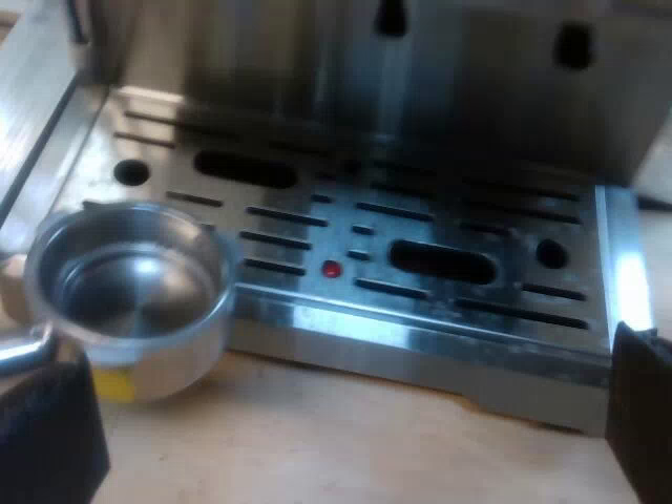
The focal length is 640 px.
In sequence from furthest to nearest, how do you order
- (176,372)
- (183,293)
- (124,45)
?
(124,45)
(183,293)
(176,372)

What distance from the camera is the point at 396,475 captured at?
0.322 metres

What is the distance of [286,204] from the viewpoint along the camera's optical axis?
0.337 m

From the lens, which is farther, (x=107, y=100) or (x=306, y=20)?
(x=107, y=100)

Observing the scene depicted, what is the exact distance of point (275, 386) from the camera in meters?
0.340

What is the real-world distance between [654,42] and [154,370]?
10.39 inches

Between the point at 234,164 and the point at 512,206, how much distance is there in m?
0.153

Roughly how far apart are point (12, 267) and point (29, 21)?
0.185 metres

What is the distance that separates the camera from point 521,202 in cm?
35.3

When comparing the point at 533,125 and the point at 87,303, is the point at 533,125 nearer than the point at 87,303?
No

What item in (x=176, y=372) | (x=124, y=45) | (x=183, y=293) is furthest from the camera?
(x=124, y=45)

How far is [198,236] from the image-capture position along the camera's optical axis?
0.296 m

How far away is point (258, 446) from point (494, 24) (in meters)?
0.232

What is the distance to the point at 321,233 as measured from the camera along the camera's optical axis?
0.329 metres

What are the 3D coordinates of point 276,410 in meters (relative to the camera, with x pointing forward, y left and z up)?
(0.334, 0.036, -0.076)

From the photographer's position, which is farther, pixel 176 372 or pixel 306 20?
pixel 306 20

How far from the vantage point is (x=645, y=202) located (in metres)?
0.427

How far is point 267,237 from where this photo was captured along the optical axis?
325mm

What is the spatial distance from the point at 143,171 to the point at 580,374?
0.792 feet

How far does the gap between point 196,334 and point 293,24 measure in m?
0.157

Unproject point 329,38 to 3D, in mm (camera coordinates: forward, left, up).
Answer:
(316, 8, 110)

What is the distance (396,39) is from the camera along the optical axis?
12.27 inches

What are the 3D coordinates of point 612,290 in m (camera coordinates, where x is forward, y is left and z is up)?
(0.327, -0.135, -0.014)
